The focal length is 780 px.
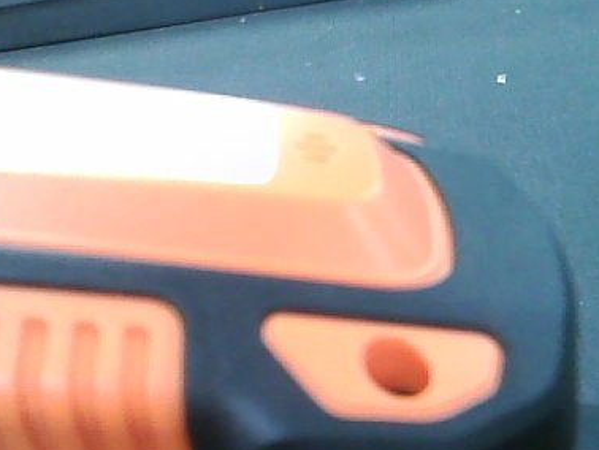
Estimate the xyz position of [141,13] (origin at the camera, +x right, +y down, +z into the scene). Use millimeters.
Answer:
(-144, -193, 717)

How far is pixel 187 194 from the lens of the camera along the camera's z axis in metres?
0.07

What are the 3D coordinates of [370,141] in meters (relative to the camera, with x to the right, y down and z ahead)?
(0.007, -0.009, 0.083)

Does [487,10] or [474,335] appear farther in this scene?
[487,10]

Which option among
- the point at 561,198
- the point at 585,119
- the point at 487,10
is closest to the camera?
the point at 561,198

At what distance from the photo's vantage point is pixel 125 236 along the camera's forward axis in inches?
2.55

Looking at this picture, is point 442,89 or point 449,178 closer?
point 449,178

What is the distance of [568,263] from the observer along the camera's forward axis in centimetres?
33.3

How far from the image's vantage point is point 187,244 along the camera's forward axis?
0.07m

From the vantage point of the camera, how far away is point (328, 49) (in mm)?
591

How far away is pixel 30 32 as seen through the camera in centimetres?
73.9

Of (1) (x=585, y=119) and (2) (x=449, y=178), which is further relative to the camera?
(1) (x=585, y=119)

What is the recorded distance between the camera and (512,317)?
6.5cm

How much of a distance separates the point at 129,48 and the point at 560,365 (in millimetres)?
664

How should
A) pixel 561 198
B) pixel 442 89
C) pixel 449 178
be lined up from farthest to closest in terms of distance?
pixel 442 89, pixel 561 198, pixel 449 178

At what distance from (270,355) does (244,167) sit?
2.1 centimetres

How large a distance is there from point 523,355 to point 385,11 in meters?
0.61

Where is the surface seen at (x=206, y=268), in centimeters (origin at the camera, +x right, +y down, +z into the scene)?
(-0.8, 0.4, 6.4)

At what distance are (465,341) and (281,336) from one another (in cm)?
1.5

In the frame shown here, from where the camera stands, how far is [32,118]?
78 millimetres

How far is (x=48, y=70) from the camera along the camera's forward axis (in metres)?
0.69
